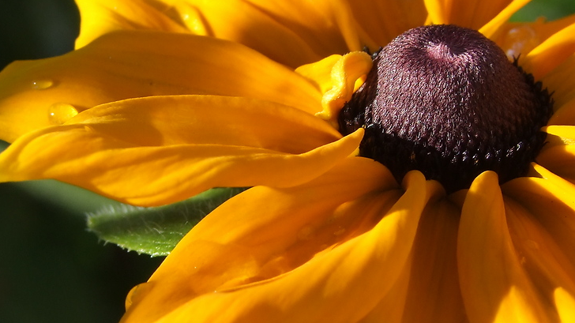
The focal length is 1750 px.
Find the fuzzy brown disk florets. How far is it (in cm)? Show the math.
Position in the image: (448, 109)
Opposite edges: (353, 95), (546, 122)
Size in the image = √((546 − 353)² + (122 − 95)²) = 195 px
True size ≈ 1.7 cm
Distance = focal length × true size ÷ size in the image = 1750 × 1.7 ÷ 195 = 15.3 cm
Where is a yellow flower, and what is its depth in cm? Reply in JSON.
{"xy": [455, 172], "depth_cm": 15.3}
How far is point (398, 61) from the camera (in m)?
0.155
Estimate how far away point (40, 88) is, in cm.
14.5
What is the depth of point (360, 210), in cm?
14.9
